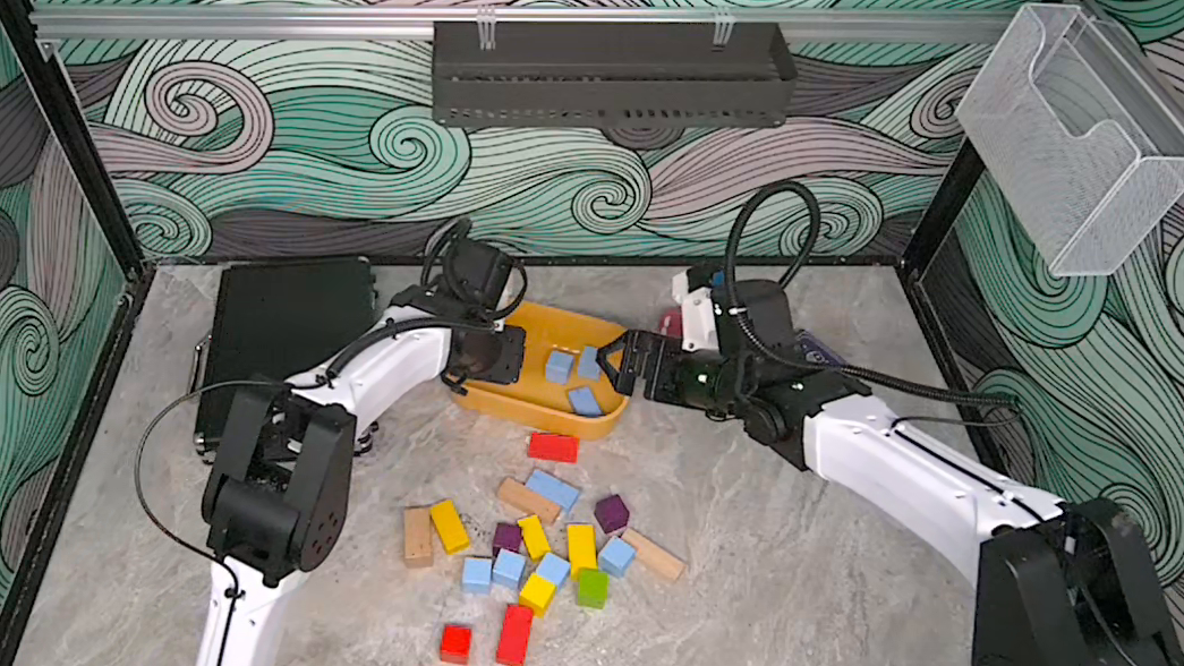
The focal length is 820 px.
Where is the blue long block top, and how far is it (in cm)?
(553, 487), 98.0 cm
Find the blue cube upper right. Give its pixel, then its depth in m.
(618, 555), 0.912 m
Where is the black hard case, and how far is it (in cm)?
(279, 326), 107.9 cm
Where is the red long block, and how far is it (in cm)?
(513, 634), 87.6 cm
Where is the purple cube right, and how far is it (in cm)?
(611, 513), 96.4 cm
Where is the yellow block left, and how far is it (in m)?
(446, 515), 0.961 m
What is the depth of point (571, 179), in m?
1.178
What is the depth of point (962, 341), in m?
1.171
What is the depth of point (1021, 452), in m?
1.046
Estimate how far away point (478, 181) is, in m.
1.180
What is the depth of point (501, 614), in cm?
89.2
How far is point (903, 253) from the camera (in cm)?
127.0
